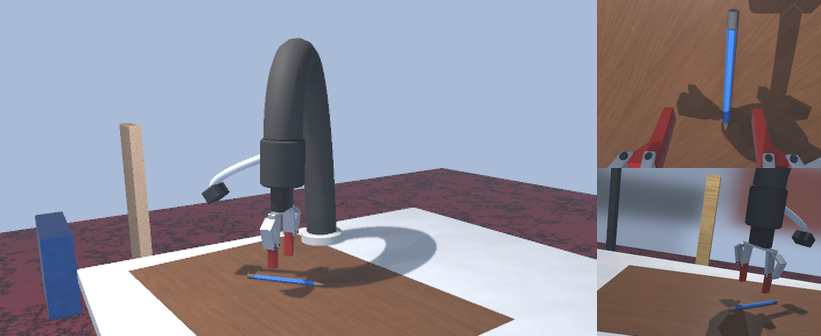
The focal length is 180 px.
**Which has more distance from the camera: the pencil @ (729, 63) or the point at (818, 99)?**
point at (818, 99)

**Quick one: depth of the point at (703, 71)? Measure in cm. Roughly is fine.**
18

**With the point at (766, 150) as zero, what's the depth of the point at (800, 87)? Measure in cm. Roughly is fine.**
6

